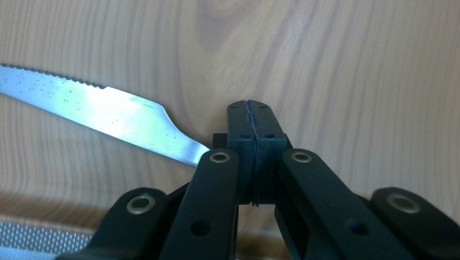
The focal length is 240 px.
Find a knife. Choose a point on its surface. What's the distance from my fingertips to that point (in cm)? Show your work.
Where the fingertips would meet: pixel (251, 143), depth ≈ 11.2 cm
Knife: pixel (109, 111), depth ≈ 10.5 cm
Ahead = object depth − fingertip depth = 10.5 − 11.2 = -0.7 cm
Right of the fingertips ≈ -6.5 cm
Down from the fingertips ≈ -1.5 cm
Distance = √(ahead² + right² + down²) = √((-0.7)² + (-6.5)² + (-1.5)²) = 6.7 cm
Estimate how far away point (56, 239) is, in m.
0.10
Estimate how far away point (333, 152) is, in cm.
11.1
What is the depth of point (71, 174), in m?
0.11
